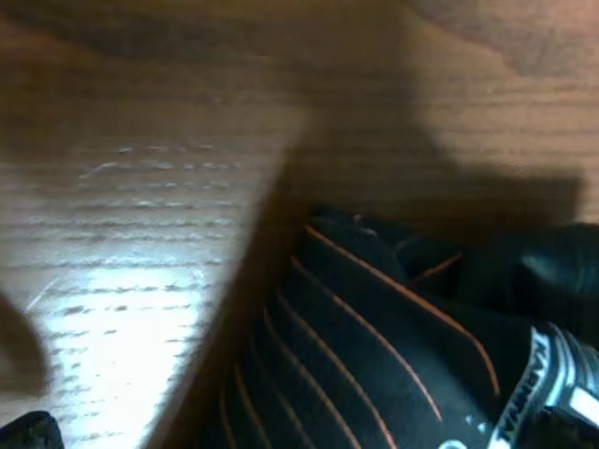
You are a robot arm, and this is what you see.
<question>Work out how far the spot at [169, 184] is from the camera's viewpoint.</question>
<answer>9.7 centimetres</answer>
<question>How far does the camera sit from the spot at [216, 342]?</question>
<answer>11.2 centimetres</answer>
<question>depth of the spot at [137, 195]</question>
<answer>9.6 centimetres</answer>
